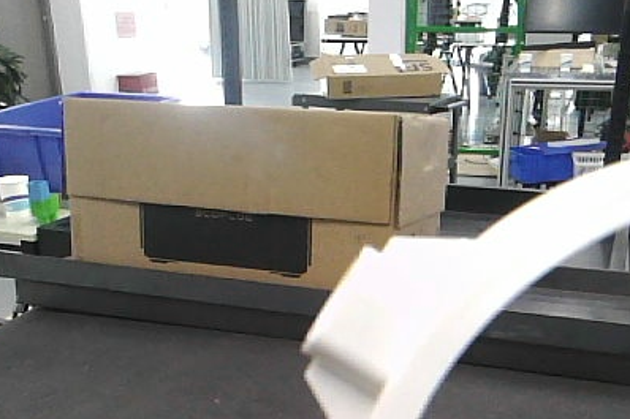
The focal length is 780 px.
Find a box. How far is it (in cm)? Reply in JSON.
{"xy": [223, 192], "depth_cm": 99.3}
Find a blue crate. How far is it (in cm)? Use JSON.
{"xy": [16, 138], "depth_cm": 176.2}
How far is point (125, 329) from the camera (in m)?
1.057
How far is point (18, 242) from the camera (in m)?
1.747
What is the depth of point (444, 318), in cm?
9.1
